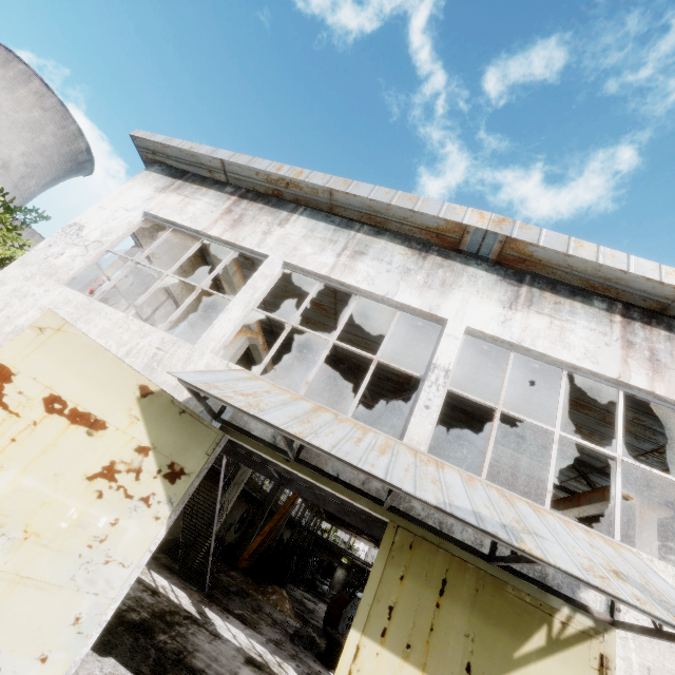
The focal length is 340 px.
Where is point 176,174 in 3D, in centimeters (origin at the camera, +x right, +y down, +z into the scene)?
(-445, -451, 934)

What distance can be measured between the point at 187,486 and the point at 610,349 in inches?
297

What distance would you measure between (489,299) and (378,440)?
395cm

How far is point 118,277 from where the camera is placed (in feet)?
24.5

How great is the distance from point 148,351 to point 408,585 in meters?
5.59

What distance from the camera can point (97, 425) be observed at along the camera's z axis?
411 cm

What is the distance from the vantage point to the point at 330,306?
11688 millimetres

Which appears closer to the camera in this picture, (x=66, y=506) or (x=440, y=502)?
(x=440, y=502)

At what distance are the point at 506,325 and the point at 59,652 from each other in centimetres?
790

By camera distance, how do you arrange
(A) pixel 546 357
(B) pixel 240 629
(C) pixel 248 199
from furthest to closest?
1. (B) pixel 240 629
2. (C) pixel 248 199
3. (A) pixel 546 357

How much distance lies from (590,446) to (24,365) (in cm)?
775

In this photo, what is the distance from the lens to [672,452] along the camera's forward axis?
9562mm

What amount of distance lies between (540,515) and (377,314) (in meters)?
7.40

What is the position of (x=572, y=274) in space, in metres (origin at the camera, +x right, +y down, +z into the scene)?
(4.84, -1.29, 6.96)

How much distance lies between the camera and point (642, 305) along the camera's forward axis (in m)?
6.75

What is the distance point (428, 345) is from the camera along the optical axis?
11.0 meters

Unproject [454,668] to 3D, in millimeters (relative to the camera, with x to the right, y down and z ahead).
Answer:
(1333, 3781, 3859)

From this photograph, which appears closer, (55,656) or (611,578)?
(611,578)

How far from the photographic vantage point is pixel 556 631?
4.03m

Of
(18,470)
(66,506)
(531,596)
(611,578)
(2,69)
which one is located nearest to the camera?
(611,578)

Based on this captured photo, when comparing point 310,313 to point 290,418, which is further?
point 310,313

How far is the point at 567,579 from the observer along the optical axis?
4.31m

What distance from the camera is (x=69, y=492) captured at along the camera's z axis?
12.8 feet
